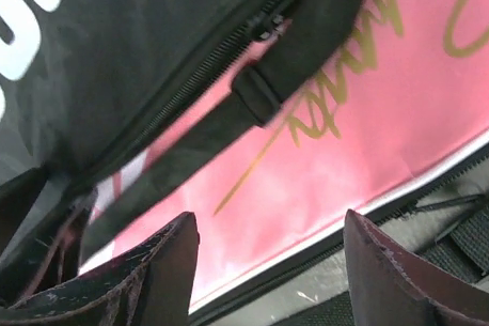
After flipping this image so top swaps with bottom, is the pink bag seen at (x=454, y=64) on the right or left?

Right.

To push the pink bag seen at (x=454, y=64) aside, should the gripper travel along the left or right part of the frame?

Right.

